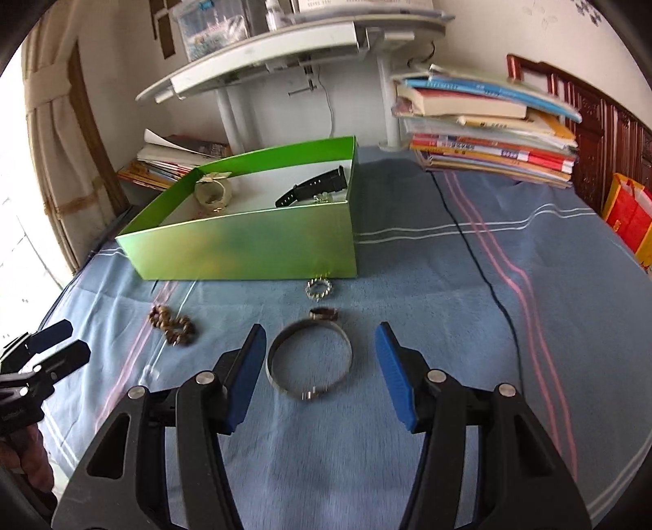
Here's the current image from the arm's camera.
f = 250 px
the black watch @ (314,190) camera depth ... 327 mm.
point-to-point distance point (388,257)–the pale watch @ (212,192) ... 305 mm.
closer: the green box @ (245,249) or the pale watch @ (212,192) ... The green box.
point (122,255) camera depth ... 340 mm.
